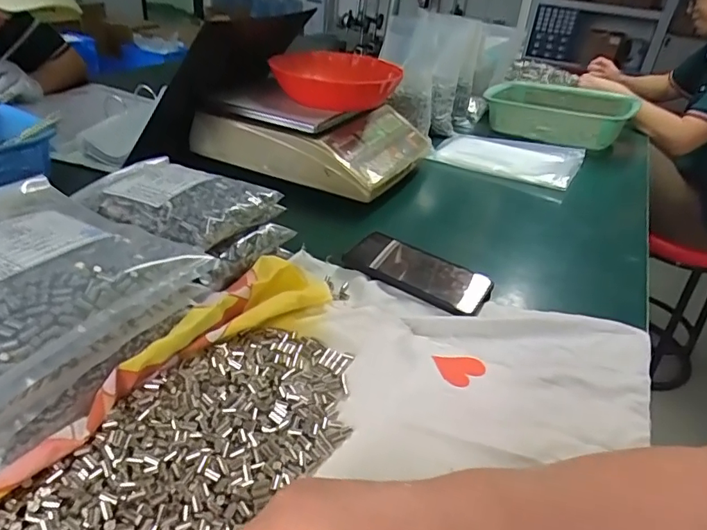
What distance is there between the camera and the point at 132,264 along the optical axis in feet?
1.246

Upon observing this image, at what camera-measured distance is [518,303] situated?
1.796ft

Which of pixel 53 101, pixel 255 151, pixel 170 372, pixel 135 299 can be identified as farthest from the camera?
pixel 53 101

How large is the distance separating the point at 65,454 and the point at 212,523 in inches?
4.14

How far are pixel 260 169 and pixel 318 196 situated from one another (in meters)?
0.104

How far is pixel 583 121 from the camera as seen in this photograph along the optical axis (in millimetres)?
971

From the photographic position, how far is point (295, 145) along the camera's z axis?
0.712 m

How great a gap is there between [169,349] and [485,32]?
948 mm

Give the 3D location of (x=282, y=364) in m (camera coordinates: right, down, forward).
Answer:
(-0.062, 0.087, 0.434)

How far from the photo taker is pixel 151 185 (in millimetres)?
488

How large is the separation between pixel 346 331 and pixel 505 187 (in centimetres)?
50.6

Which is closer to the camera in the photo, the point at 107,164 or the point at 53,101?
the point at 107,164

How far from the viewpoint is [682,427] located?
171.1 centimetres

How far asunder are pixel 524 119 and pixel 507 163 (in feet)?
0.654

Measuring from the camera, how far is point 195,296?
16.89 inches

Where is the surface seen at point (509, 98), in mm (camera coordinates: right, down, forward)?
(328, -349, 1048)

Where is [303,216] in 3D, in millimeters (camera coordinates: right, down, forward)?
(-77, -75, 777)

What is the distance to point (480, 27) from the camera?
999mm

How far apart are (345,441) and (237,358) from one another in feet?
0.392

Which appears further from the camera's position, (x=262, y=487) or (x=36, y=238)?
(x=36, y=238)

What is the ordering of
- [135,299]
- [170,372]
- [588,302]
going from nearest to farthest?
[135,299] < [170,372] < [588,302]

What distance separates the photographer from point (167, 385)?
0.387 meters
